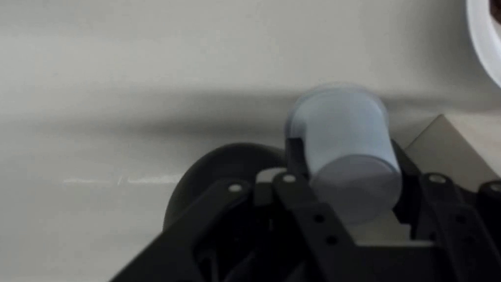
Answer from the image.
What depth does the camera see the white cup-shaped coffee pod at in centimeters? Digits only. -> 14.8
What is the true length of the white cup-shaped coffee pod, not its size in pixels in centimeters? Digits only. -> 6.6
